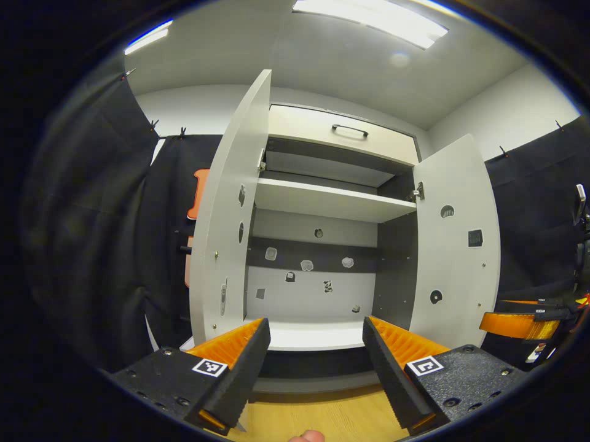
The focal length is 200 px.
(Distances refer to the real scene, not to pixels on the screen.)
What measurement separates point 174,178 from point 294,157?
42.8cm

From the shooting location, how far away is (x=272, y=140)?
0.214 m

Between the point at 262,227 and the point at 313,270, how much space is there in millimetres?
104

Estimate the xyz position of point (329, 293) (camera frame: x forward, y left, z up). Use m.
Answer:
(0.276, -0.051, -0.126)

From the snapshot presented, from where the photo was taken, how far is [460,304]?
10.7cm

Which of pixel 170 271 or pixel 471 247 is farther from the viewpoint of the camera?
pixel 170 271

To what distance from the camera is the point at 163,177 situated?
487mm

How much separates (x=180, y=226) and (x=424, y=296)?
0.540 m

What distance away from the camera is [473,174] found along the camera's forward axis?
0.112 meters

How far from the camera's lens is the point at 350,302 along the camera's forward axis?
27.6 centimetres

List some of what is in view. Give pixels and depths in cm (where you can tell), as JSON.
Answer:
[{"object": "dark handle", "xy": [348, 130], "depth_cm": 21.6}, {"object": "white shoe cabinet", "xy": [324, 202]}]

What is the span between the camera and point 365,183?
29.5cm

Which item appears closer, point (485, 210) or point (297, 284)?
point (485, 210)

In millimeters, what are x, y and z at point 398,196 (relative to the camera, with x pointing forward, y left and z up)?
(244, -143, 40)

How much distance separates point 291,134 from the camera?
208mm

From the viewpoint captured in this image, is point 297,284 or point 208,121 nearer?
point 297,284

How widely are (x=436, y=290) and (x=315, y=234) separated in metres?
0.188

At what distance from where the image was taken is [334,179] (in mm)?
295
